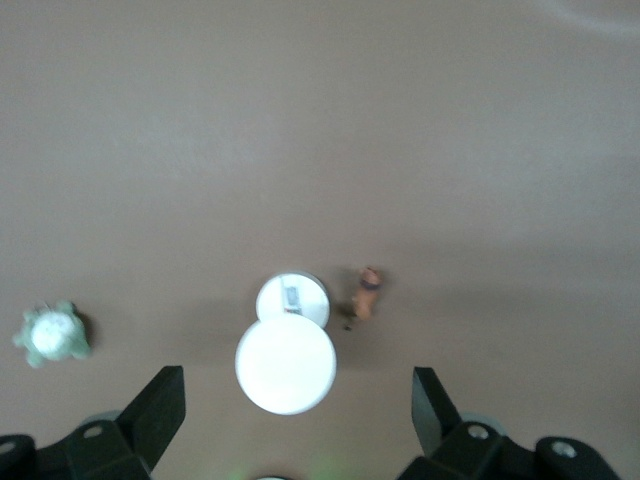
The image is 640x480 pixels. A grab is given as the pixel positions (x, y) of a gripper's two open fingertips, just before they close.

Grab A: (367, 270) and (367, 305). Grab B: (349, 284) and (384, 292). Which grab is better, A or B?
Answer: B

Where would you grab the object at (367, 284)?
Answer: [[351, 289], [381, 294]]

